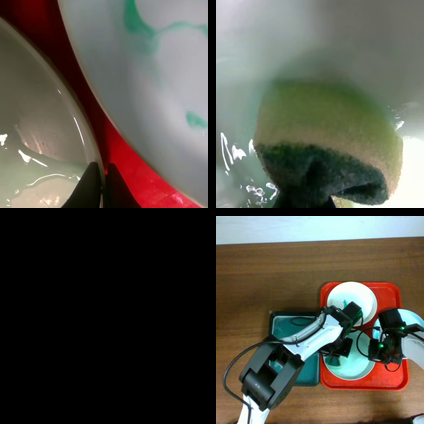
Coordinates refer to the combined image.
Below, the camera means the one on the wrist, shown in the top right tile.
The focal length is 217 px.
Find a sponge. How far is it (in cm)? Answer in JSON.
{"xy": [329, 140], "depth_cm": 8.6}
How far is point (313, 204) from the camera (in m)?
0.070
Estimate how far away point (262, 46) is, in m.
0.072
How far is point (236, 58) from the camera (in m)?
0.073
